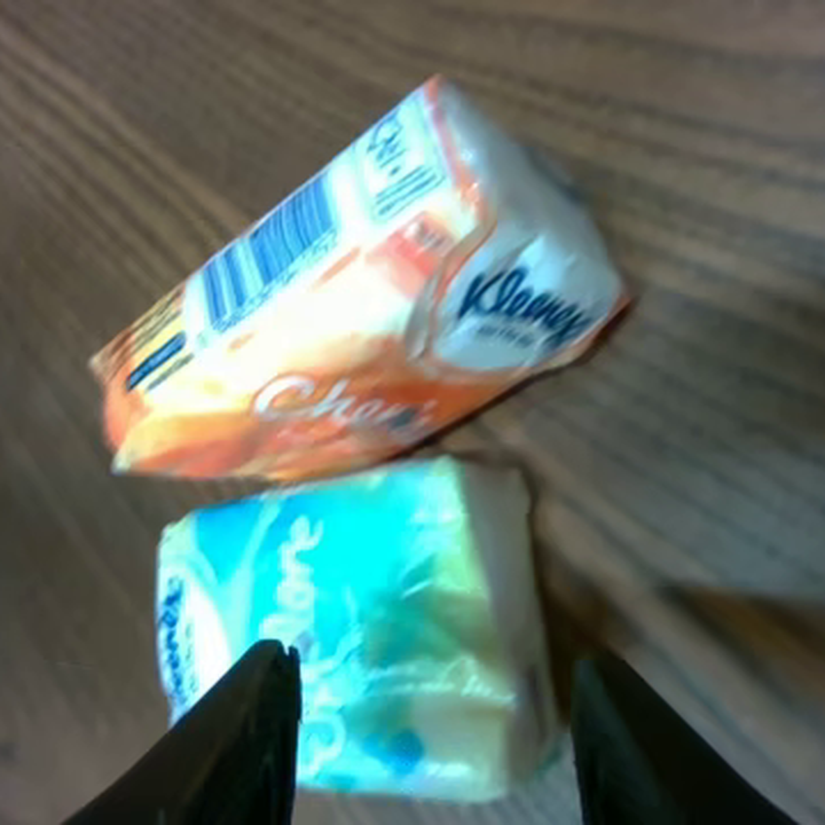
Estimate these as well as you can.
(1) Across the image, toward the orange-and-white tissue pack, which way does the barcode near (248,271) need to go? Left or right?
Solution: right
(2) To steer the gripper toward the orange-and-white tissue pack, which vertical direction in the image is correct?
Solution: up
(3) Determine whether a 6.4 cm forward translation of the gripper leaves the fingertips short of the point level with the orange-and-white tissue pack. True or false?
Solution: false
